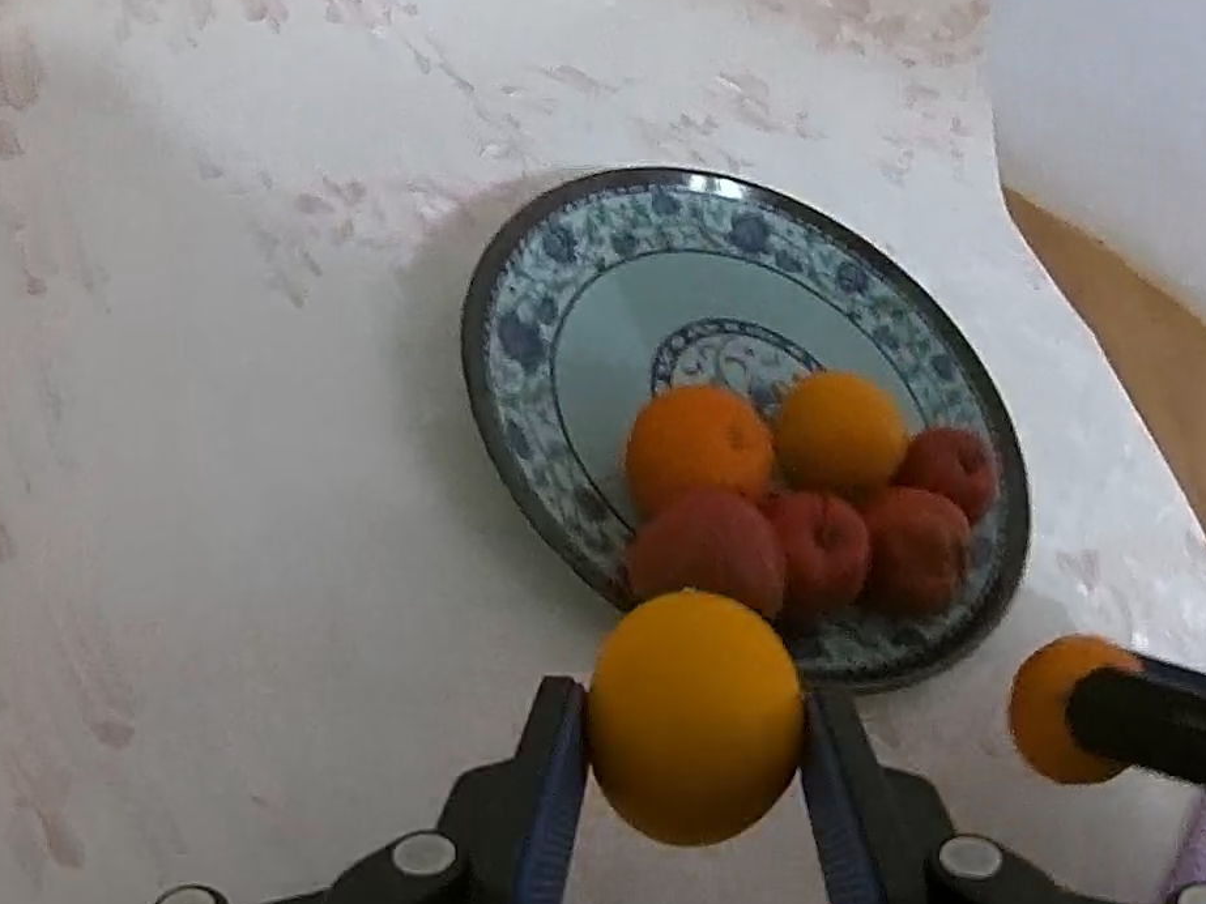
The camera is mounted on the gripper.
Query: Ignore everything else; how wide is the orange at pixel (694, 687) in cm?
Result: 3.2
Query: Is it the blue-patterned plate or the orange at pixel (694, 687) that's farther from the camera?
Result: blue-patterned plate
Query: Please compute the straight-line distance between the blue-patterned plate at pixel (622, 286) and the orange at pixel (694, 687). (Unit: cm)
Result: 15.5
